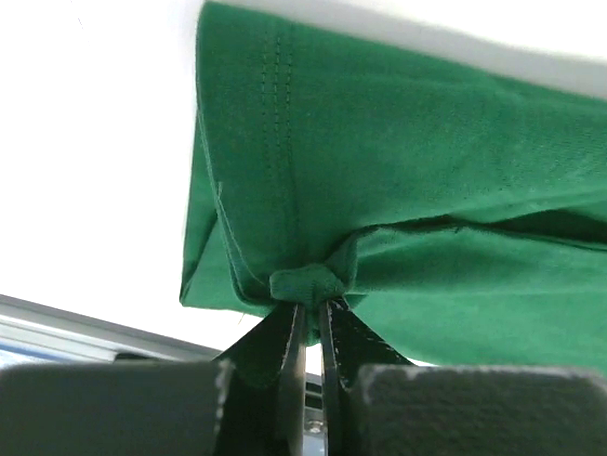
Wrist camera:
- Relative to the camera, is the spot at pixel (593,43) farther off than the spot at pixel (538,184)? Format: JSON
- {"answer": false}
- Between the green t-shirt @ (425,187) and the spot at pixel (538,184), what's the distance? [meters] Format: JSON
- {"answer_m": 0.035}
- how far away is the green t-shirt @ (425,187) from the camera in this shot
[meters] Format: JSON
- {"answer_m": 0.136}
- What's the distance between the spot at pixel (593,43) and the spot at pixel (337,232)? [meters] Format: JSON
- {"answer_m": 0.091}
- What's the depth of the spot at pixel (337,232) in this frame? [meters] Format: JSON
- {"answer_m": 0.148}
